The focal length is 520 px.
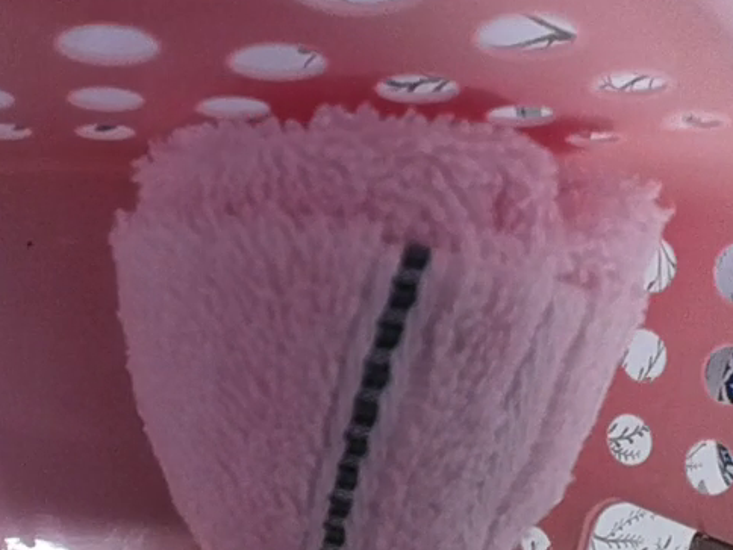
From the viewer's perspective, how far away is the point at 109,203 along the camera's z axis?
0.080 meters

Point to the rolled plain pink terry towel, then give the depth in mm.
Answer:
[347,428], 48 mm

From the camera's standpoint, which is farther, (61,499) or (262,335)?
(61,499)

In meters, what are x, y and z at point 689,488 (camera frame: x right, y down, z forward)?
(0.050, 0.032, 0.064)

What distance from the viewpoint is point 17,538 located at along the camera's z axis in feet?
0.247

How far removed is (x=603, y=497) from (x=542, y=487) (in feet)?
0.098

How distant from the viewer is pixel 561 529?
0.267 ft

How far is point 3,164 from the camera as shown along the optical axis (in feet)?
0.225

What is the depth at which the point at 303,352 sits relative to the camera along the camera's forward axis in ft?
0.155

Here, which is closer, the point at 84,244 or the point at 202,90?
the point at 202,90

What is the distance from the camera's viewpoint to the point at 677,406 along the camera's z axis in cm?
6.6

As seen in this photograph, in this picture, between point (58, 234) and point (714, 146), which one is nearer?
point (714, 146)

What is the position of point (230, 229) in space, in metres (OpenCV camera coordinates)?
(-0.013, -0.004, 0.047)

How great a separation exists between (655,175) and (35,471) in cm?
11.4

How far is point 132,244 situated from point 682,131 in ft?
0.215

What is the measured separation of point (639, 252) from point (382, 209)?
3.3 cm

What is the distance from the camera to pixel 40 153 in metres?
0.067

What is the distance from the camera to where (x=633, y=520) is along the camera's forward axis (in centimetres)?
18.4
